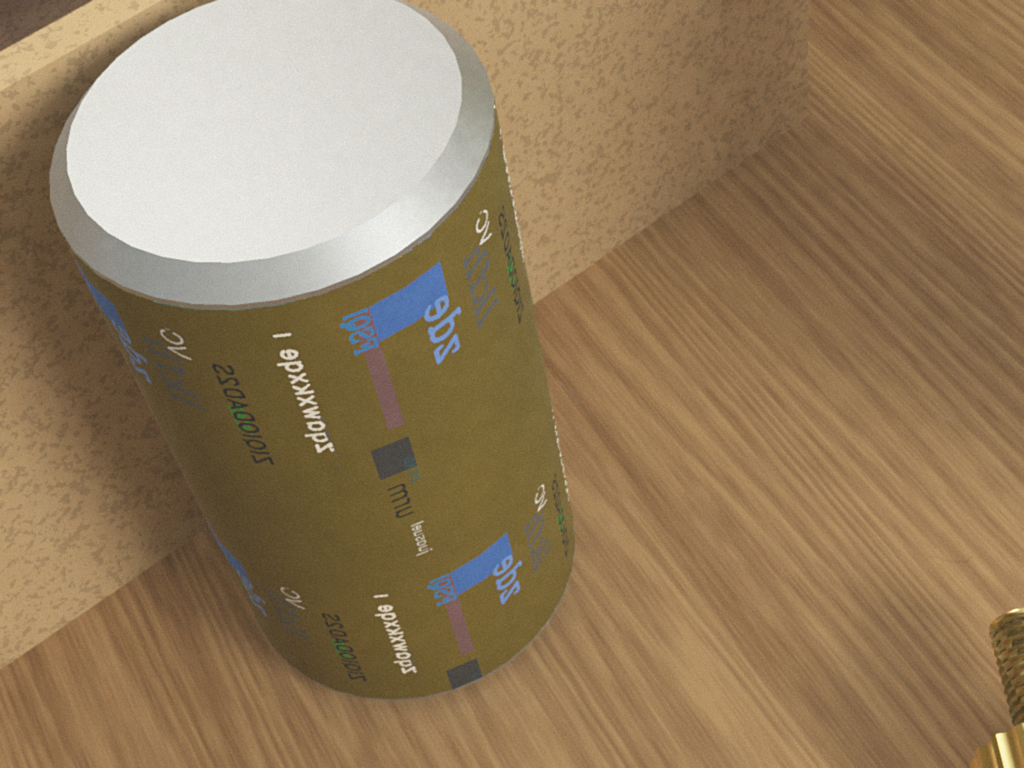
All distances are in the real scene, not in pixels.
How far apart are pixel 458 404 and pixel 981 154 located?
0.18m

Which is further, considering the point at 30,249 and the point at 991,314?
the point at 991,314

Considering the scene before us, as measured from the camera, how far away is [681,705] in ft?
0.99

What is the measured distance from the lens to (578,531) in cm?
32.8

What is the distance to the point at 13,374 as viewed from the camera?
283 millimetres

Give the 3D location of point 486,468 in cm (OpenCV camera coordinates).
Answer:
(-0.4, 1.4, 26.4)

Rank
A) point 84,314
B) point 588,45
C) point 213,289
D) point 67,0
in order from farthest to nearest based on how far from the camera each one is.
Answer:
point 67,0 → point 588,45 → point 84,314 → point 213,289

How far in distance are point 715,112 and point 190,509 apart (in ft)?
0.48

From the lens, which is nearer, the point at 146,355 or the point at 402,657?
the point at 146,355

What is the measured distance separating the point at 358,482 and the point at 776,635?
0.10 meters

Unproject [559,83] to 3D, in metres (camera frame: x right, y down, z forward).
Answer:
(0.010, -0.061, 0.329)

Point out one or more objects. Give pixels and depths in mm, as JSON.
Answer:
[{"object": "can", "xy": [332, 328], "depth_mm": 223}]

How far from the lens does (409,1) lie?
290 mm

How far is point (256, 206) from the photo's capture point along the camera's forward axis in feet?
0.73

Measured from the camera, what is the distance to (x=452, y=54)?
23.7 cm

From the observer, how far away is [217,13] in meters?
0.25

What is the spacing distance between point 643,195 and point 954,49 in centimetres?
9.4

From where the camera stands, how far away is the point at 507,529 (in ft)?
0.92
